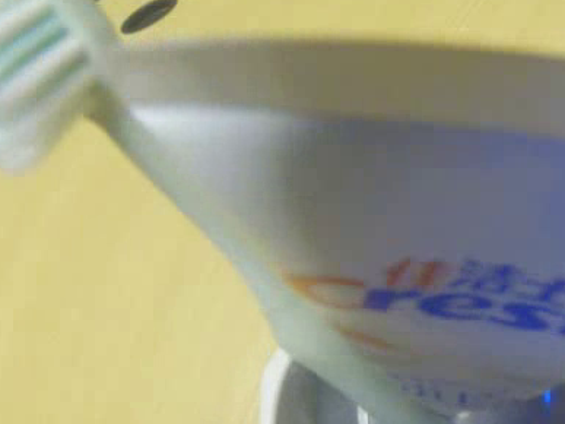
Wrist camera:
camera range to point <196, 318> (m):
0.224
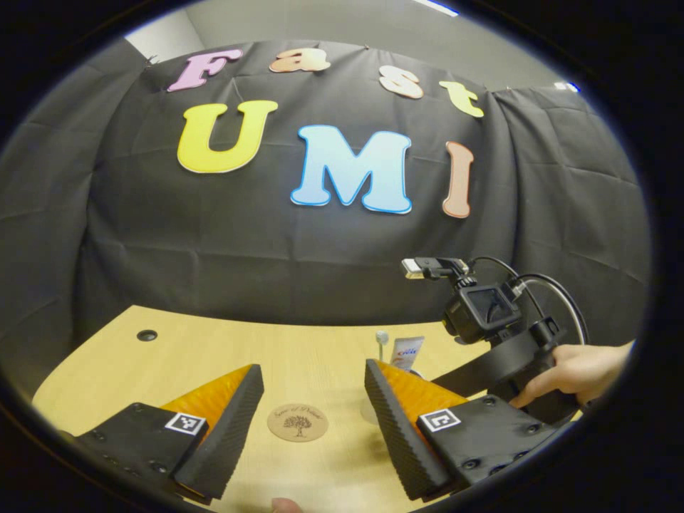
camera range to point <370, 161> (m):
0.766
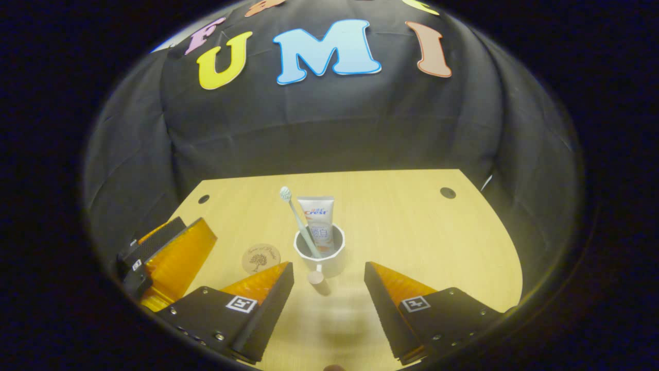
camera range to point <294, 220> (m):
0.392
